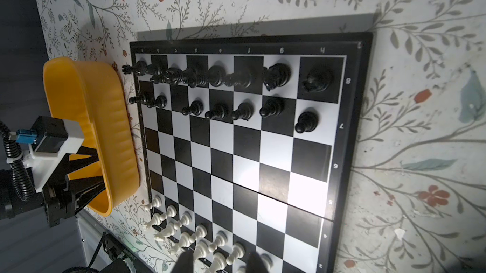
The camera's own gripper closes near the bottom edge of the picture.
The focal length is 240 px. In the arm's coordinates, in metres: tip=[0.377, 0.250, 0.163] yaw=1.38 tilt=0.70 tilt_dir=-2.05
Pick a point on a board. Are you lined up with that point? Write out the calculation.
Board: pixel (258, 179)
Going straight down, the gripper lands at: (318, 157)
Offset right in the picture ≈ -0.055 m
Offset up in the picture ≈ -0.036 m
Picture right, in the arm's axes = (cos(yaw), sin(yaw)) = (cos(1.38), sin(1.38)) = (0.190, 0.982)
Picture up, in the arm's axes = (-sin(yaw), cos(yaw)) = (-0.982, 0.190)
Move = offset right × picture right + offset up × picture up = -0.055 × (0.190, 0.982) + (-0.036) × (-0.982, 0.190) = (0.025, -0.061) m
Goal = tip + move = (0.377, 0.250) + (0.025, -0.061) = (0.402, 0.189) m
Length of the move = √(0.025² + (-0.061)²) = 0.066 m
Lined up (within 0.02 m)? 0.066 ≥ 0.02, so no
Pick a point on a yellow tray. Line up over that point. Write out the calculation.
Yellow tray: pixel (83, 85)
Going straight down, the gripper lands at: (318, 157)
Offset right in the picture ≈ -0.302 m
Offset up in the picture ≈ 0.040 m
Picture right, in the arm's axes = (cos(yaw), sin(yaw)) = (cos(1.38), sin(1.38)) = (0.190, 0.982)
Picture up, in the arm's axes = (-sin(yaw), cos(yaw)) = (-0.982, 0.190)
Move = offset right × picture right + offset up × picture up = -0.302 × (0.190, 0.982) + 0.040 × (-0.982, 0.190) = (-0.097, -0.289) m
Goal = tip + move = (0.377, 0.250) + (-0.097, -0.289) = (0.280, -0.039) m
Length of the move = √((-0.097)² + (-0.289)²) = 0.305 m
Lined up to begin with (within 0.02 m)? 0.305 ≥ 0.02, so no
